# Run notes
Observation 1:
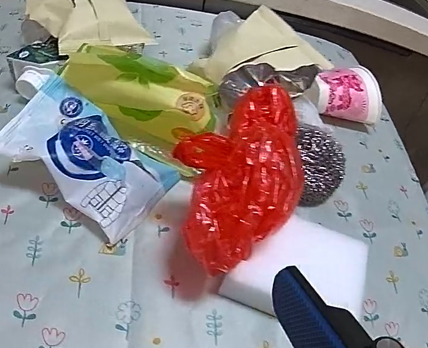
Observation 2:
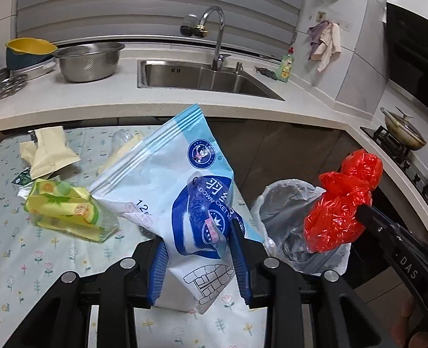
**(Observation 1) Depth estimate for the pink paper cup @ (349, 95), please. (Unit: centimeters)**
38.5 cm

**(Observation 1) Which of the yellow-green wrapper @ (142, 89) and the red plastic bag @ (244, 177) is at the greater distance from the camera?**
the yellow-green wrapper

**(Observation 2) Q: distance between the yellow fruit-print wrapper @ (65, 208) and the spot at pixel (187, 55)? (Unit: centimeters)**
98.0 cm

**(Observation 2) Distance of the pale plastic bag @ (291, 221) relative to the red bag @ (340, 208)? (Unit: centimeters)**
39.4 cm

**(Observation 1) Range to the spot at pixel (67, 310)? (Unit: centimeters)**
21.6 cm

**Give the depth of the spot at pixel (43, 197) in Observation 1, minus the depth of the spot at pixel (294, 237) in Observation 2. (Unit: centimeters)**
-29.3 cm

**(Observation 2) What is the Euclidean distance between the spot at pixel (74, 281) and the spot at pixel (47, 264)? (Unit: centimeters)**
26.6 cm

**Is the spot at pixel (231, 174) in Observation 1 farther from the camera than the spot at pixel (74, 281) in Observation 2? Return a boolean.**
true

